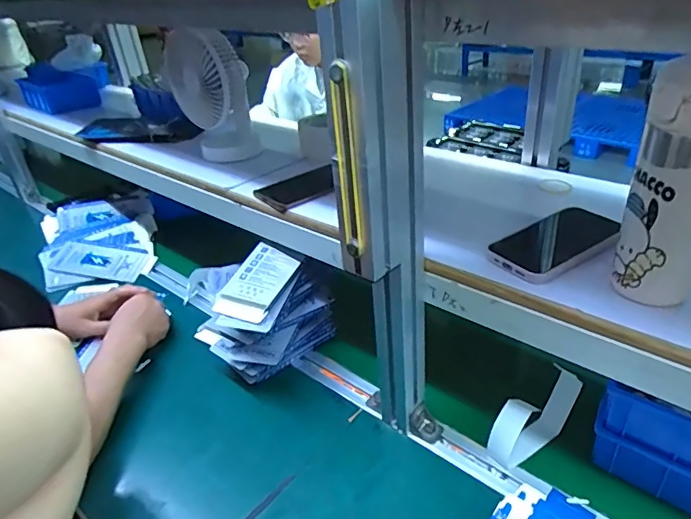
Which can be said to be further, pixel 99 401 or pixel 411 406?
pixel 99 401

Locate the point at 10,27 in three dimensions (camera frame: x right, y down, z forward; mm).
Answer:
(-1110, -774, 1694)

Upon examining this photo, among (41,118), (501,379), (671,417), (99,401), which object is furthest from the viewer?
(41,118)

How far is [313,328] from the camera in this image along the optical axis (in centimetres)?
72.4

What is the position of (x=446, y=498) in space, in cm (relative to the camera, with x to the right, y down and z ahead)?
(10.9, 25.4, 51.4)

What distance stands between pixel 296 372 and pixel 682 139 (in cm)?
54.1

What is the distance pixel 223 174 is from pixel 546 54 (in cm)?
56.0

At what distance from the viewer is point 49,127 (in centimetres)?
121.7

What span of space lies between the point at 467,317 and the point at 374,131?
0.22 metres

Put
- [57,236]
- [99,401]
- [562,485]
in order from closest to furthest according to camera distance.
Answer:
[562,485], [99,401], [57,236]

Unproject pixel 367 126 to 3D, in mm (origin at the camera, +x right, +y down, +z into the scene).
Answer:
(18, -102, 375)

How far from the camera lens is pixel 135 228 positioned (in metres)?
1.05

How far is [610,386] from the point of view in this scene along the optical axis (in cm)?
47.6

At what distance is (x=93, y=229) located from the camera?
1.08 metres

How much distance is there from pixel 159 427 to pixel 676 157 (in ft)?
2.15

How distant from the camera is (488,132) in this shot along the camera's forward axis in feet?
3.31

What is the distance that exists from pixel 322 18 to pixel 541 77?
0.40 meters

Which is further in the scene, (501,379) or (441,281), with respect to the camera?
(501,379)

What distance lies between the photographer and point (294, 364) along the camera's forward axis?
2.355 ft

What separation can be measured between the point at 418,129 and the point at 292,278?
299mm

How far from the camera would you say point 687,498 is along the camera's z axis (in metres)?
0.46

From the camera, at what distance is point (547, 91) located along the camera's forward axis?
0.63 m

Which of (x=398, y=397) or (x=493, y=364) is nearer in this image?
(x=398, y=397)
